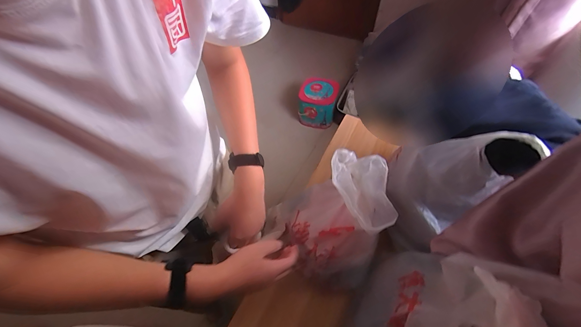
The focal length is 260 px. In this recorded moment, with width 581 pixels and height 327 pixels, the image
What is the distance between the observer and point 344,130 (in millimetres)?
892

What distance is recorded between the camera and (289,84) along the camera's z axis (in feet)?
6.708

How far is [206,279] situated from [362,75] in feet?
5.577

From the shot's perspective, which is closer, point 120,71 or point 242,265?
point 120,71

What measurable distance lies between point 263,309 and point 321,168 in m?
0.436

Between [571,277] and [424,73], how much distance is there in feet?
4.286

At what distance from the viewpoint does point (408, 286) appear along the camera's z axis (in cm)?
46.3

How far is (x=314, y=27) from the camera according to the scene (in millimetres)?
2250

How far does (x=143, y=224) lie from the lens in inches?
15.17

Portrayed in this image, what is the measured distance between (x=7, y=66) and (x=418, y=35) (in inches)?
67.96

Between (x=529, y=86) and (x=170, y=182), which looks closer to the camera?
(x=170, y=182)

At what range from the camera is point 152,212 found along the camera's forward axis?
382 millimetres

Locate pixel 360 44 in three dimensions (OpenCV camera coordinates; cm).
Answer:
(50.9, -86.9, 188.7)

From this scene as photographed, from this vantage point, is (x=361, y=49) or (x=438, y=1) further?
(x=361, y=49)

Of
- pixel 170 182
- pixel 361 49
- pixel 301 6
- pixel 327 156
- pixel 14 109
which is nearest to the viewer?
pixel 14 109

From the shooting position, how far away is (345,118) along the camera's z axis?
36.27 inches

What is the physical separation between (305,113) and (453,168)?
1.279 m

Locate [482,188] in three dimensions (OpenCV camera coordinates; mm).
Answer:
(343, 44, 462)

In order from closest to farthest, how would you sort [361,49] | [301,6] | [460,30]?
1. [460,30]
2. [361,49]
3. [301,6]

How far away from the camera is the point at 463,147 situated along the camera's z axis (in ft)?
1.457

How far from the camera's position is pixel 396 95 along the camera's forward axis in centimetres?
161.1

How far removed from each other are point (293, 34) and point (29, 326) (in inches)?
94.67

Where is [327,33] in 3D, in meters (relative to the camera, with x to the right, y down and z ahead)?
(0.309, -1.072, 2.141)
